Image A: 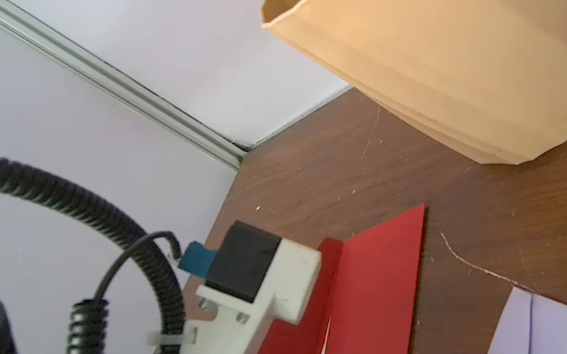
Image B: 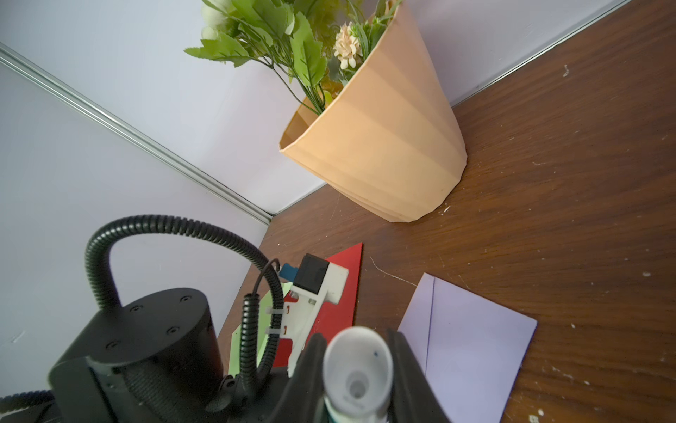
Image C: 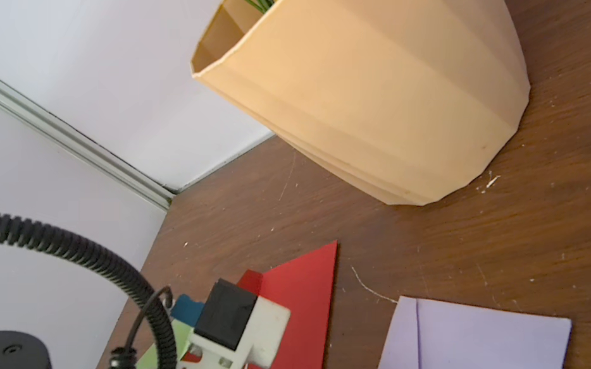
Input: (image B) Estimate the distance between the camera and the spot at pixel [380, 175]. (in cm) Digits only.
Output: 26.1
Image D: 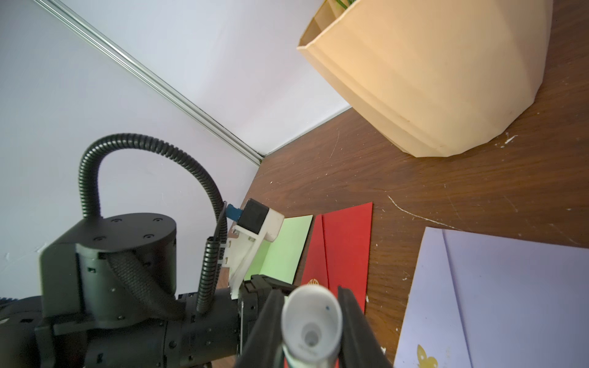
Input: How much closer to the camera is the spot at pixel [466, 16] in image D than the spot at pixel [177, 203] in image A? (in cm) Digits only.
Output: 75.2
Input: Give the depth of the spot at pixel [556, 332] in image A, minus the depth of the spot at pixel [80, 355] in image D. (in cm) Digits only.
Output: 10.1
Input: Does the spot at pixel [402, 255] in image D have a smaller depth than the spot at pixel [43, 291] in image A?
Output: yes
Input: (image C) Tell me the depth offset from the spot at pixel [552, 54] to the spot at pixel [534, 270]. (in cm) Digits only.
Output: -7.1
